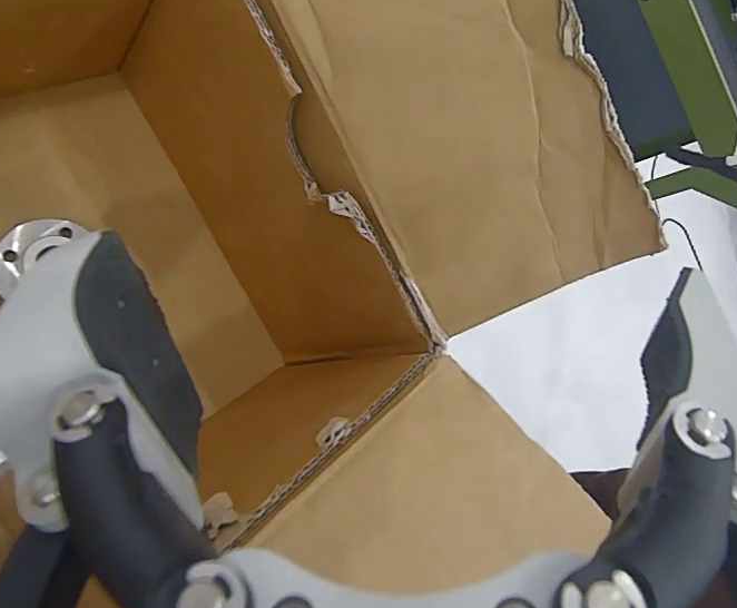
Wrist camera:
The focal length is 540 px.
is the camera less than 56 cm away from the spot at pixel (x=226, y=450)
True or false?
true

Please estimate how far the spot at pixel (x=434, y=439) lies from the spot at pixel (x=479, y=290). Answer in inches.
3.0 in

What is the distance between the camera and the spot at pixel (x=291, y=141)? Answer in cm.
26.3 cm

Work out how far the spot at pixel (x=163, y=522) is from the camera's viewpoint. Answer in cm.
7.3 cm

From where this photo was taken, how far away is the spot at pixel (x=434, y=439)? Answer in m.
0.231 m

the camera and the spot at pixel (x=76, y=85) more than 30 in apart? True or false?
false

